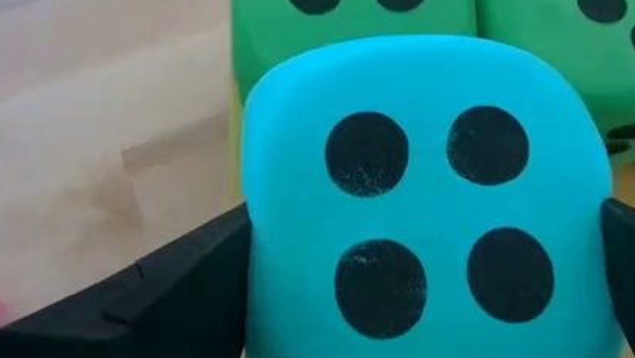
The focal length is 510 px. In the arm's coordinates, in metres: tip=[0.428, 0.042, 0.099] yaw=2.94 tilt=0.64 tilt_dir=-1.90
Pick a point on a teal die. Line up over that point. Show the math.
Teal die: at (420, 212)
Where the gripper would land: (434, 218)
Gap right in the picture ≈ -0.006 m
Gap up in the picture ≈ -0.001 m
Picture right, in the arm's axes = (cos(yaw), sin(yaw)) = (cos(2.94), sin(2.94)) = (-0.980, 0.200)
Picture up, in the arm's axes = (-sin(yaw), cos(yaw)) = (-0.200, -0.980)
Move = gap right × picture right + gap up × picture up = -0.006 × (-0.980, 0.200) + (-0.001) × (-0.200, -0.980) = (0.006, 0.000) m
Target = tip + move = (0.428, 0.042) + (0.006, 0.000) = (0.434, 0.042) m
Distance to move = √(0.006² + 0.000²) = 0.006 m
Lined up already (within 0.02 m)? 0.006 < 0.02, so yes
